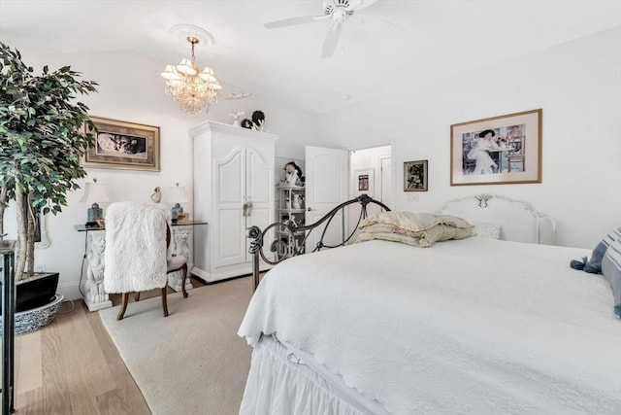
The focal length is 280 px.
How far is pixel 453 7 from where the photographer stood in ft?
7.70

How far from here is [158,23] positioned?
2824 mm

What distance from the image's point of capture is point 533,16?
2436 mm

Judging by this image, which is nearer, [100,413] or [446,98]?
[100,413]

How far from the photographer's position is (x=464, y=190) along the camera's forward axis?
11.4ft

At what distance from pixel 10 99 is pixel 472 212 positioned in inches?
176

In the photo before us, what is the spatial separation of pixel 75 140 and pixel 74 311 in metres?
1.66

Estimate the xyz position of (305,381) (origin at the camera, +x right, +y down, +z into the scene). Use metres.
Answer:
(-0.02, 0.68, 1.09)

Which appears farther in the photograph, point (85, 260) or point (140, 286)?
point (85, 260)

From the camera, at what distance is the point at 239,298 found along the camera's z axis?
301cm

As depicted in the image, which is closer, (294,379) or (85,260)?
(294,379)

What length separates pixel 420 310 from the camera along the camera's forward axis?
2.54ft

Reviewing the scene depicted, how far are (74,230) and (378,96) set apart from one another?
438 cm

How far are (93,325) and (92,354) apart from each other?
0.58 meters

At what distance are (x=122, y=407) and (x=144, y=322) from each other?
1076 millimetres

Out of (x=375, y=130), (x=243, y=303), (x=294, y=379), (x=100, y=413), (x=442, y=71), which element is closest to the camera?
(x=294, y=379)

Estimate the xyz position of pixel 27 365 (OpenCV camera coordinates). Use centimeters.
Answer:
(-187, 104, 183)

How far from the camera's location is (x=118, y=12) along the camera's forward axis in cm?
260

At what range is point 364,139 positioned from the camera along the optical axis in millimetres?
4562

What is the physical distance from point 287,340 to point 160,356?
1390 mm

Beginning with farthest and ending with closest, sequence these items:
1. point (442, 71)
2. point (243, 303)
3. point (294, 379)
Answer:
point (442, 71) → point (243, 303) → point (294, 379)

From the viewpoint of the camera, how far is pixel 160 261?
2533mm

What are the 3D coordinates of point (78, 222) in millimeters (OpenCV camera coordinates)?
(-2593, 162, 3086)
